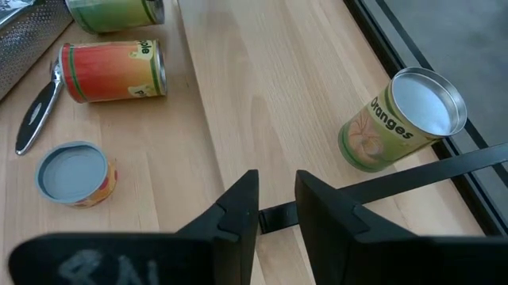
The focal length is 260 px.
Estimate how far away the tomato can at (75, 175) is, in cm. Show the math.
Physical size ≈ 6.4 cm
Edges: (66, 205), (87, 142)
Apparent size = sqrt((87 - 66)^2 + (205 - 142)^2) = 66 px
Distance from the camera = focal length * physical size / apparent size = 260 * 6.4 / 66 = 25.2 cm
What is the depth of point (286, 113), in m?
0.305
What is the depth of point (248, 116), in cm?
29.5
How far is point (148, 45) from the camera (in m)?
0.291
